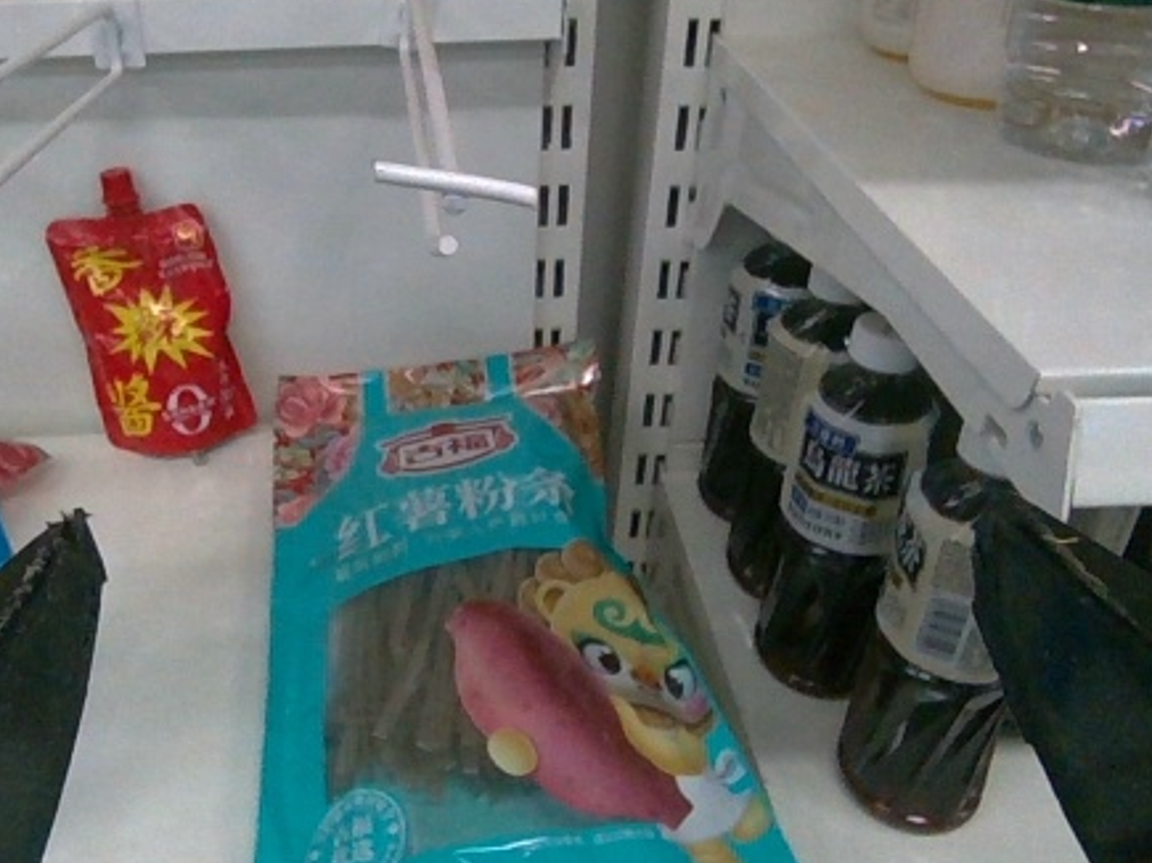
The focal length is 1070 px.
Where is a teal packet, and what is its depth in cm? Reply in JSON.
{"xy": [501, 750], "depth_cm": 41.3}
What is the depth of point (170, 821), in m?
0.435
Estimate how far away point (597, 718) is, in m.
0.428
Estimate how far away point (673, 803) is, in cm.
40.1
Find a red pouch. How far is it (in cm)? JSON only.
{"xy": [141, 271], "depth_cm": 61.2}
